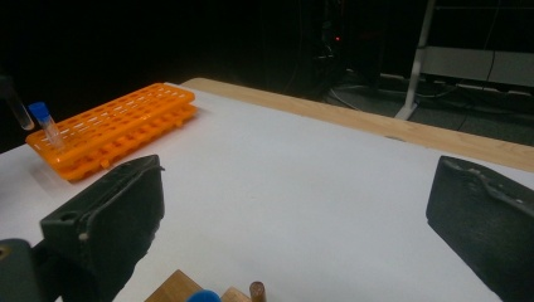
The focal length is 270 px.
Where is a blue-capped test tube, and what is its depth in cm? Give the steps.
Position in the image: (38, 107)
Endpoints: (35, 103), (59, 149)
Size in pixels = √((59 - 35)² + (149 - 103)²) = 52 px
True size ≈ 6.7 cm
Distance from the camera = focal length · true size / size in pixels = 270 · 6.7 / 52 = 34.8 cm
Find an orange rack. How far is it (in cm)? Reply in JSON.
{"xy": [108, 131], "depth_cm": 40.5}
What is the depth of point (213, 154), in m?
0.42
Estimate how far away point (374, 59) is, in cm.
165.5
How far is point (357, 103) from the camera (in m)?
1.84
